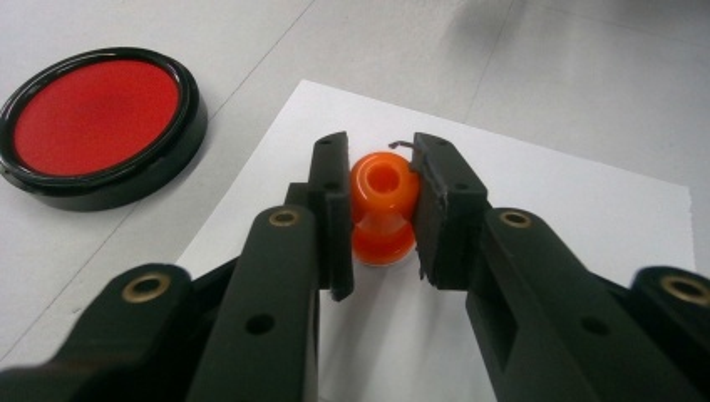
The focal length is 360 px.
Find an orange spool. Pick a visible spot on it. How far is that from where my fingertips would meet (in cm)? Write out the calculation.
Where the fingertips would meet: pixel (371, 185), depth: about 10.8 cm
Orange spool: pixel (382, 180), depth: about 9.9 cm
Forward = object depth - fingertip depth = 9.9 - 10.8 = -0.9 cm
Right of the fingertips: about 0.3 cm
Down from the fingertips: about -0.1 cm
Distance = sqrt(forward^2 + right^2 + down^2) = sqrt((-0.9)^2 + 0.3^2 + (-0.1)^2) = 1.0 cm
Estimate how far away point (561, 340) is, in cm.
4.6
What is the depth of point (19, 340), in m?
0.101
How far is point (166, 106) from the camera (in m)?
0.130
